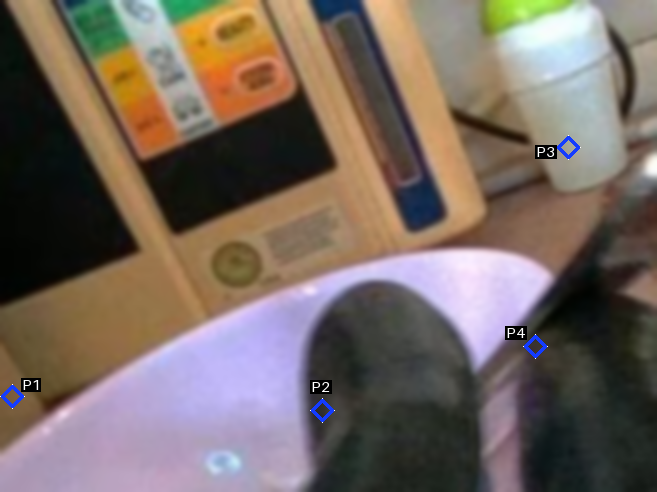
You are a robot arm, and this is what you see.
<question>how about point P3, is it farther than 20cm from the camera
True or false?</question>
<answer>true</answer>
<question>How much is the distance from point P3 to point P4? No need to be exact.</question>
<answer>35cm</answer>
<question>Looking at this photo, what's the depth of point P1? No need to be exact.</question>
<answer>34cm</answer>
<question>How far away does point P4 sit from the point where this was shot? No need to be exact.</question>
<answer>9cm</answer>
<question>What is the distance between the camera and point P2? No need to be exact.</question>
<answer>9cm</answer>
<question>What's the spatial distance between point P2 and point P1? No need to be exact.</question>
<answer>28cm</answer>
